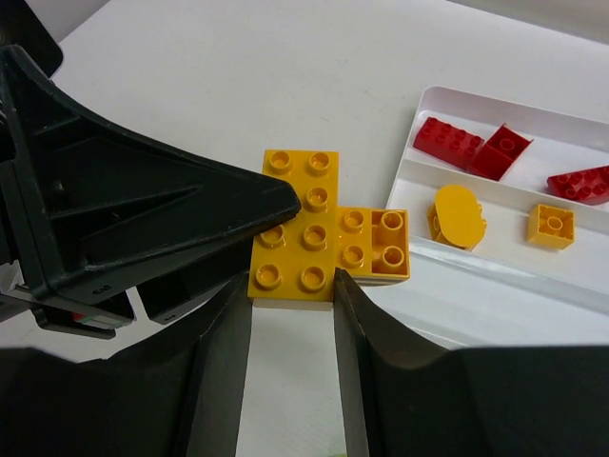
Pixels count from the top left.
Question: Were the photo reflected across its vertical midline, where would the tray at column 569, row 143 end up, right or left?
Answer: Left.

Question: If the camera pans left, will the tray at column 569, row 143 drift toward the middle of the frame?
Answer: No.

